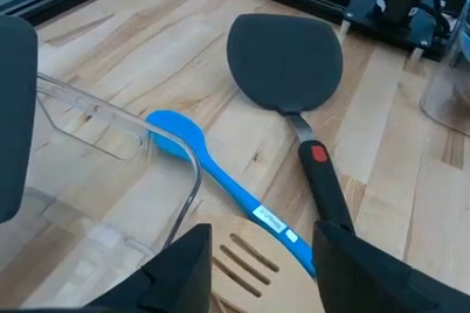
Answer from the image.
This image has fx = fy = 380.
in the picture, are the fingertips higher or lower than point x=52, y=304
The fingertips are higher in the picture.
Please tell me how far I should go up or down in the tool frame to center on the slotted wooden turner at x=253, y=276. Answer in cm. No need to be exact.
Go 10 centimetres down.
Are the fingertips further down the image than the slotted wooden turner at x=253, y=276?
No.
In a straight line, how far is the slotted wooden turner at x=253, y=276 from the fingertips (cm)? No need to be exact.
The gap is 15 centimetres.
